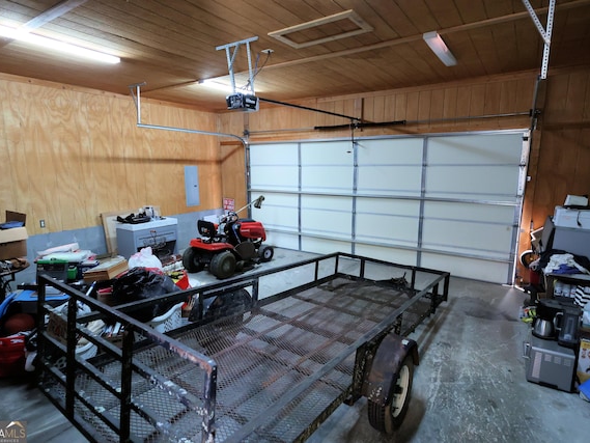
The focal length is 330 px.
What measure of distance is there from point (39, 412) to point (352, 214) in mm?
5343

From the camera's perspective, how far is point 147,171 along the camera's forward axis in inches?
262

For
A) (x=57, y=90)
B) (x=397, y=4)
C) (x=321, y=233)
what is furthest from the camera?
(x=321, y=233)

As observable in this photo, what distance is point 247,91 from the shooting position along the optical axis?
527 centimetres

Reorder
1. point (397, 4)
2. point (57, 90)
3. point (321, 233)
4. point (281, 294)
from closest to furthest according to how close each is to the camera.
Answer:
point (397, 4) → point (281, 294) → point (57, 90) → point (321, 233)

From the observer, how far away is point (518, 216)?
499 centimetres

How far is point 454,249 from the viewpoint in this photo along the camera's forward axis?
558 cm

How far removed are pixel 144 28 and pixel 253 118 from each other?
4554 mm

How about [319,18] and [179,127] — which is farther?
[179,127]

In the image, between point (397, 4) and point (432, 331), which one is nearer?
point (397, 4)

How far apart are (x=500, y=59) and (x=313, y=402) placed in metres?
4.50

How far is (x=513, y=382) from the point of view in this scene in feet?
9.11

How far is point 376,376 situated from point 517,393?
4.70 feet

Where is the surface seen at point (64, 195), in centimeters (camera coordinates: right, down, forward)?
(-381, -43, 544)

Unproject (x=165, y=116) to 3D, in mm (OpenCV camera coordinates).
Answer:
(-2713, -2192, 6895)

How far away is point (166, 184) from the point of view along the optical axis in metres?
7.01

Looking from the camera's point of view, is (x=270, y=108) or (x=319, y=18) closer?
(x=319, y=18)

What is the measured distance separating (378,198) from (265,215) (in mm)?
2754

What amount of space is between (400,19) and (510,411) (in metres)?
3.27

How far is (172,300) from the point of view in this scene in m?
2.60

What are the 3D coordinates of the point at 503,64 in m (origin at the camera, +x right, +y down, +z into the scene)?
(2.75, -2.07, 4.39)

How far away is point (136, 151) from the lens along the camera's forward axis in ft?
21.0

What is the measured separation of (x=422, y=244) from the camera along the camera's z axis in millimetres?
5866
